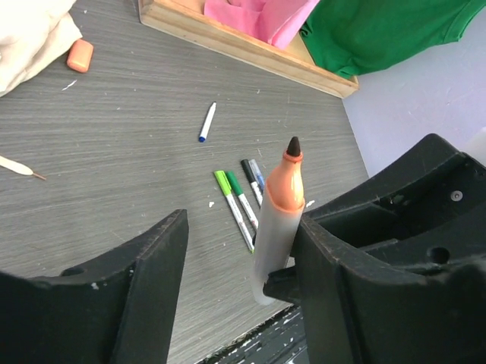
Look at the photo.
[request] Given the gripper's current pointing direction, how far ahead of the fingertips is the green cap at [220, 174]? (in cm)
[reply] 22.2 centimetres
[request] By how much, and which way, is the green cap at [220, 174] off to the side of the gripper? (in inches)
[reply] 1.3 inches to the left
